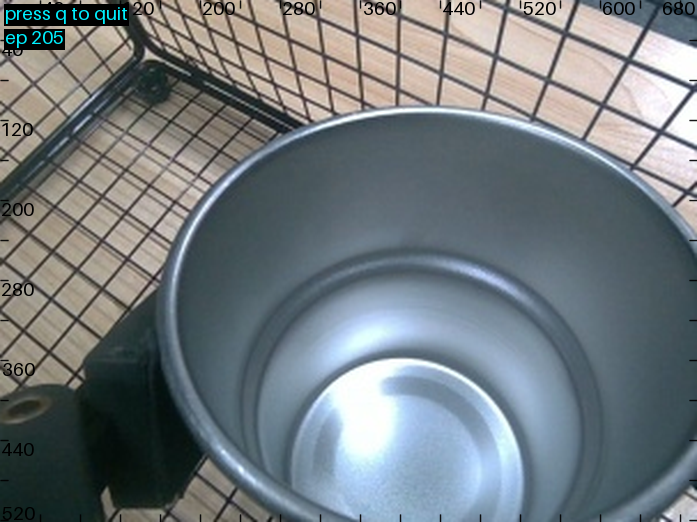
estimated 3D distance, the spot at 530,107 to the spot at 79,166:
181 millimeters
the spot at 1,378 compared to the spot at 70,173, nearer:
The spot at 1,378
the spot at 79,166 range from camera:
202 millimeters
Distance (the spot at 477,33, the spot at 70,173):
175 millimeters
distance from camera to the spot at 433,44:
210 millimeters
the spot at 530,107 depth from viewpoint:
197 millimeters
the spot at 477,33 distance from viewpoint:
209 millimeters
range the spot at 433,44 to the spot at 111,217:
147 millimeters
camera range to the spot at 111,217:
192 millimeters
